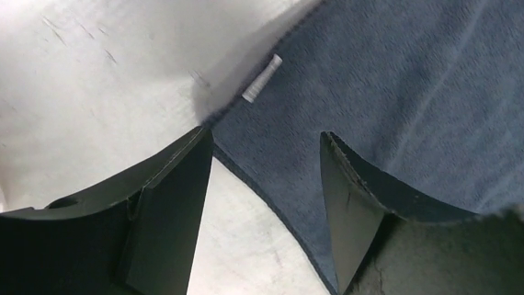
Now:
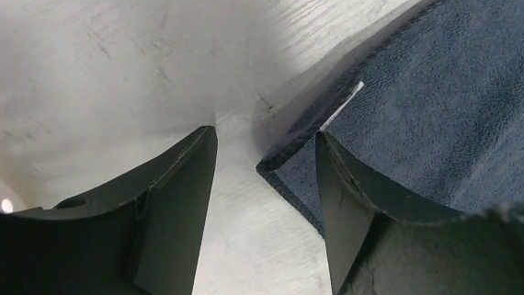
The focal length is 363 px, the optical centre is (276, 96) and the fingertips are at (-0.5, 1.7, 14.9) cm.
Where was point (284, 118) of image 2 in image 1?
[221, 95]
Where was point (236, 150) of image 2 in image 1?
[182, 125]
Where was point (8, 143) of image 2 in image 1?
out of view
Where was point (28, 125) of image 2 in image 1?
out of view
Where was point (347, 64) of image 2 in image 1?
[270, 44]
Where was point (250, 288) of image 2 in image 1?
[210, 262]
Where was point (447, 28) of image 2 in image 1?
[356, 11]
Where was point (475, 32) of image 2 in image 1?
[383, 14]
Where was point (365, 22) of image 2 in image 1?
[282, 7]
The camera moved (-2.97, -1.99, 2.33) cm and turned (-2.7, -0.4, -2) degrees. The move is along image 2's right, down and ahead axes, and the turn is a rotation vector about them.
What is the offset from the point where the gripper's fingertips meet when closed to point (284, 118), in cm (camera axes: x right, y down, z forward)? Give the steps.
In image 1: (221, 95)
Lens distortion: small
With the camera's turn undone = (221, 95) rotated by (2.7, 0.4, 2) degrees = (224, 76)
Shift in x = 224 − 284 = -60 px
Pixels from centre = 224 − 276 = -52 px
Depth = (focal length × move right − pixels from centre × move ahead) ÷ shift = (363 × (-2.97) − (-52) × 2.33) ÷ (-60) = (-1078.11 − (-121.16)) ÷ (-60) = -956.95 ÷ (-60) = 15.9 cm
Right of the camera = (x − centre x) × depth ÷ focal length = (284 − 276) × 15.9 ÷ 363 = 0.4 cm
Down from the camera = (y − centre y) × depth ÷ focal length = (118 − 96) × 15.9 ÷ 363 = 1.0 cm
Offset = (right, down, depth) − fingertips = (0.4, 1.0, 15.9) − (-0.5, 1.7, 14.9) = (0.9, -0.7, 1.0) cm
Would the fingertips close on that exact spot? maybe
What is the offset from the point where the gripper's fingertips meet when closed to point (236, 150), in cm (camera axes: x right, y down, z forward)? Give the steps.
In image 1: (182, 125)
Lens distortion: small
With the camera's turn undone = (182, 125) rotated by (2.7, 0.4, 2) degrees = (184, 105)
Shift in x = 184 − 236 = -52 px
Pixels from centre = 184 − 276 = -92 px
Depth = (focal length × move right − pixels from centre × move ahead) ÷ shift = (363 × (-2.97) − (-92) × 2.33) ÷ (-52) = (-1078.11 − (-214.36)) ÷ (-52) = -863.75 ÷ (-52) = 16.6 cm
Right of the camera = (x − centre x) × depth ÷ focal length = (236 − 276) × 16.6 ÷ 363 = -1.8 cm
Down from the camera = (y − centre y) × depth ÷ focal length = (150 − 96) × 16.6 ÷ 363 = 2.5 cm
Offset = (right, down, depth) − fingertips = (-1.8, 2.5, 16.6) − (-0.5, 1.7, 14.9) = (-1.3, 0.8, 1.7) cm
Would the fingertips close on that exact spot? no
